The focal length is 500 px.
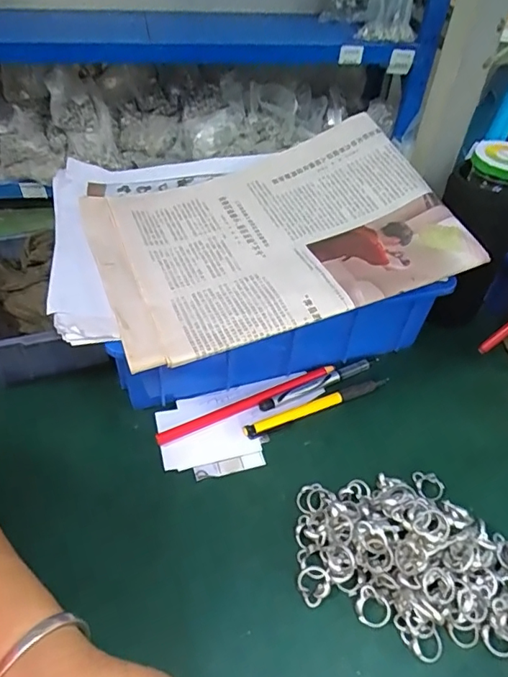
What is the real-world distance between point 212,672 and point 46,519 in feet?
0.490

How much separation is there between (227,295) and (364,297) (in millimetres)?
100

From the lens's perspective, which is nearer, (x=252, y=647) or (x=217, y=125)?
(x=252, y=647)

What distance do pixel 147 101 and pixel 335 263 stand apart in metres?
1.778

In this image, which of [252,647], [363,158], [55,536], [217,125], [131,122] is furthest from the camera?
[131,122]

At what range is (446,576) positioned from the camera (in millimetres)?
310

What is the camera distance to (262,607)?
1.039ft

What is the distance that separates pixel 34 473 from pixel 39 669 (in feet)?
0.611

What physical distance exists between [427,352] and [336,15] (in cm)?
148.8

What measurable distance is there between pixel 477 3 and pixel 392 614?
42.4cm

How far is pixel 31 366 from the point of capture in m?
0.416

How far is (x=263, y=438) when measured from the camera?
0.400 m

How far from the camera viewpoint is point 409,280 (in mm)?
374

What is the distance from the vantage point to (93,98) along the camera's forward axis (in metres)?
2.198

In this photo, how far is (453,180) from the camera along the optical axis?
1.400 feet

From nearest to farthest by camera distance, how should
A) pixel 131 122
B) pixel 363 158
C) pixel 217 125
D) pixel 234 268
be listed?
pixel 234 268
pixel 363 158
pixel 217 125
pixel 131 122

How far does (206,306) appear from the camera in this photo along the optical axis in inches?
14.27

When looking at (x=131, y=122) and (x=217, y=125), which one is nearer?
(x=217, y=125)

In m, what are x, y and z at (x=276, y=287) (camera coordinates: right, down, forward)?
(0.017, -0.038, 0.374)

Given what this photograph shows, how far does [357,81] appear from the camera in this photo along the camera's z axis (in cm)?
184.2

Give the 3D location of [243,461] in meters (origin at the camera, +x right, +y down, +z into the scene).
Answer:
(-0.008, 0.095, 0.388)

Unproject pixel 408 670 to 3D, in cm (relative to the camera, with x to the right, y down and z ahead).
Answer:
(9.1, 19.7, 29.8)

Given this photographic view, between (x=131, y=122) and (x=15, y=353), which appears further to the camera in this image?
(x=131, y=122)
